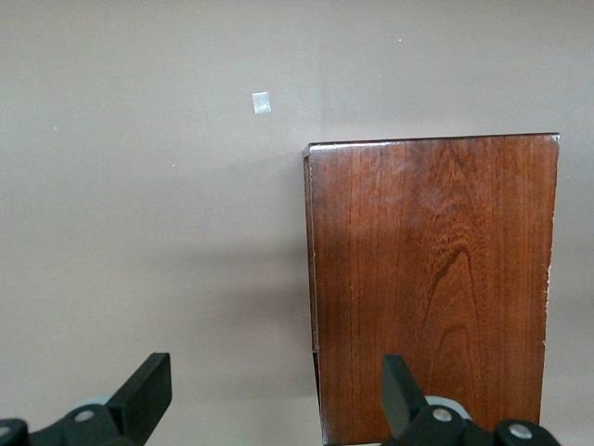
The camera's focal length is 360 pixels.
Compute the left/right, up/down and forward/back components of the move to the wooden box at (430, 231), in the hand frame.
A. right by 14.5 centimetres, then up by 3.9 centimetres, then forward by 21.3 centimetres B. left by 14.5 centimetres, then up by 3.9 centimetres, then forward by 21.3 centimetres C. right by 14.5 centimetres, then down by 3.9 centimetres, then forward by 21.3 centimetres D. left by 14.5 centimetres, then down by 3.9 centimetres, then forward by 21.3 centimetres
A
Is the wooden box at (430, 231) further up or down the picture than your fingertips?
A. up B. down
A
